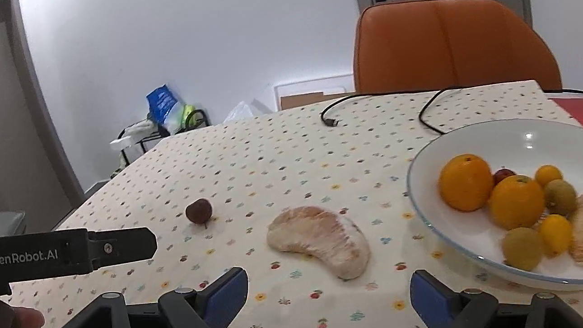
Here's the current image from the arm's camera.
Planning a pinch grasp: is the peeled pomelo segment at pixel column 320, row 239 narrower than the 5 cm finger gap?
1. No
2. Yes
2. Yes

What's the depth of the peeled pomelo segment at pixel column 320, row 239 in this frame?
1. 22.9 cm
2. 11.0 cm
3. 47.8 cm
1. 22.9 cm

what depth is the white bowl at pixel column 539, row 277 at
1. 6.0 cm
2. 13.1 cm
2. 13.1 cm

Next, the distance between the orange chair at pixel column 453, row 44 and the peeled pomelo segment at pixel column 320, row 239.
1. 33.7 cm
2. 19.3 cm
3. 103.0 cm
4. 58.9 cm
4. 58.9 cm

